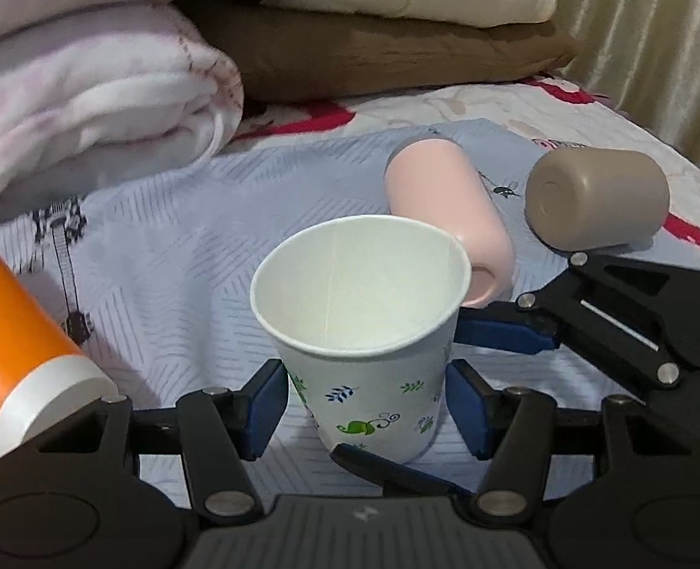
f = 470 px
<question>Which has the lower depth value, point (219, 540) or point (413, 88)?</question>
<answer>Point (219, 540).</answer>
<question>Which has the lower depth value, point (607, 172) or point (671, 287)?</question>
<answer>Point (671, 287).</answer>
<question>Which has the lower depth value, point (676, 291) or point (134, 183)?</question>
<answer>Point (676, 291).</answer>
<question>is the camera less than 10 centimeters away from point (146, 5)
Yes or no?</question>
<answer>No.</answer>
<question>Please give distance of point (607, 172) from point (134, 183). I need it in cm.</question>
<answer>Around 32.6 centimeters.</answer>
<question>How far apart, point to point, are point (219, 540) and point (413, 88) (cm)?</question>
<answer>Around 59.8 centimeters.</answer>
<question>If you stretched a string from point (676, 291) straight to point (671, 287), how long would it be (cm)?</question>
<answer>Around 0.3 centimeters.</answer>
